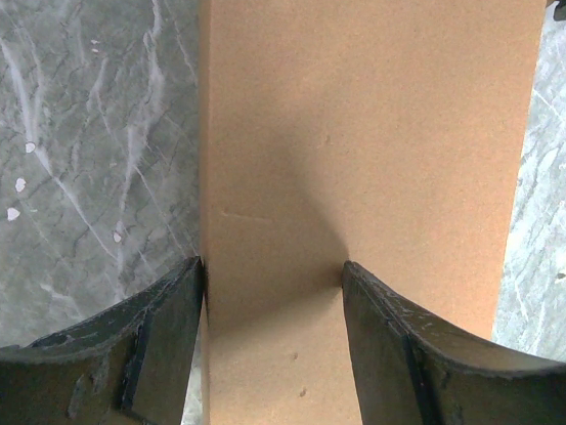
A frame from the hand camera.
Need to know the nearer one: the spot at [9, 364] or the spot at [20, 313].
The spot at [9, 364].
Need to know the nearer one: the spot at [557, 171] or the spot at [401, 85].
The spot at [401, 85].
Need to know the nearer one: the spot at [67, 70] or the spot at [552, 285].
The spot at [67, 70].
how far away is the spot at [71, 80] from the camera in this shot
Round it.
14cm, roughly.
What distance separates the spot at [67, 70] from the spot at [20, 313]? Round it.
Estimated: 9cm.
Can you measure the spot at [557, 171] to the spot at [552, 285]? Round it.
About 7cm.
